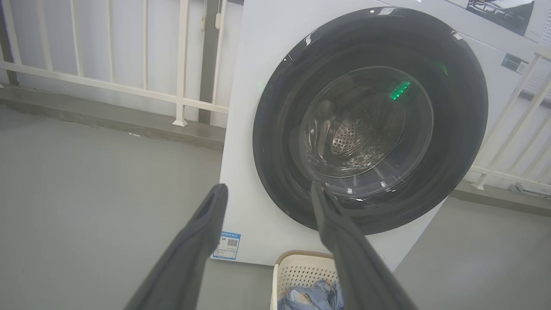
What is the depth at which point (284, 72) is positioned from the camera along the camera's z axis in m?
0.36

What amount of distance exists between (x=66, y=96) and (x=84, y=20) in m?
0.49

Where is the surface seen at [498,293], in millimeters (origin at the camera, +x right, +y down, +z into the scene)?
(816, 519, 712)

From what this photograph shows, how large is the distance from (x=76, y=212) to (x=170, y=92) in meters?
0.73

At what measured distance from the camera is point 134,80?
3.720 feet

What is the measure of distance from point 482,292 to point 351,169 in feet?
2.38

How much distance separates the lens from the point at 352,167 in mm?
543

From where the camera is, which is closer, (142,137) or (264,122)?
(264,122)

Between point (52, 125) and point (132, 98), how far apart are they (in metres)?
0.40

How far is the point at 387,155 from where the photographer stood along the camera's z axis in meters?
0.53

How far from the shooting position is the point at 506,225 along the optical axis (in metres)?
1.14

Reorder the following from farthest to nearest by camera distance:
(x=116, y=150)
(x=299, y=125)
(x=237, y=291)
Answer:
(x=116, y=150), (x=237, y=291), (x=299, y=125)

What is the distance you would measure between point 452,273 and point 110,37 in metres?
1.78

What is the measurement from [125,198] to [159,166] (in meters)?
0.23

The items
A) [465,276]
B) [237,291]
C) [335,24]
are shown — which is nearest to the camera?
[335,24]

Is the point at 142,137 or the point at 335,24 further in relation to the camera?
the point at 142,137

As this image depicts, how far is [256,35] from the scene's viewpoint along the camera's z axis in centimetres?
36.3

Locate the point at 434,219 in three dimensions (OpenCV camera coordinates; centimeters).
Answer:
(81.9, 35.3, 106.2)

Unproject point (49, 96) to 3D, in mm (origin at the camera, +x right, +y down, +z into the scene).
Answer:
(-1272, -305, 1166)

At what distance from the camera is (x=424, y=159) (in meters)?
0.47

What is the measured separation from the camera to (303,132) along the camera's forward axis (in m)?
0.46

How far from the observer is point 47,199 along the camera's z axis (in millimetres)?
675

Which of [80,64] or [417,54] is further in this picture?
[80,64]
